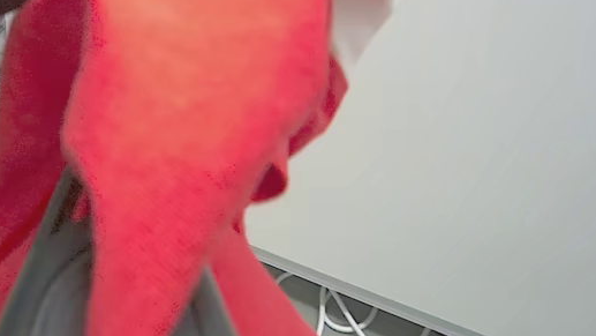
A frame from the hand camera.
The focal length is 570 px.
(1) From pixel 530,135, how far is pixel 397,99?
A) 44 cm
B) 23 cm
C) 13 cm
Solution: C
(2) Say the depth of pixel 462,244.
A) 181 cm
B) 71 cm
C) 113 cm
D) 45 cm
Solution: B
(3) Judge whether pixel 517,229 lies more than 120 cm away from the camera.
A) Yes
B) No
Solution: B
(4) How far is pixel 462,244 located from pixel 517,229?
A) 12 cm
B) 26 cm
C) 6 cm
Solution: C
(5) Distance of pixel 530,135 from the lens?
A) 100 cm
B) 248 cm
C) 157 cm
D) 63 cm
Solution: D
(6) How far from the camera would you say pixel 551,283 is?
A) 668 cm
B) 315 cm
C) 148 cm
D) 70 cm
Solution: D
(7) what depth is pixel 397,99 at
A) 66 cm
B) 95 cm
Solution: A
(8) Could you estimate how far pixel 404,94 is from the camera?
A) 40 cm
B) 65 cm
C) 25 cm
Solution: B
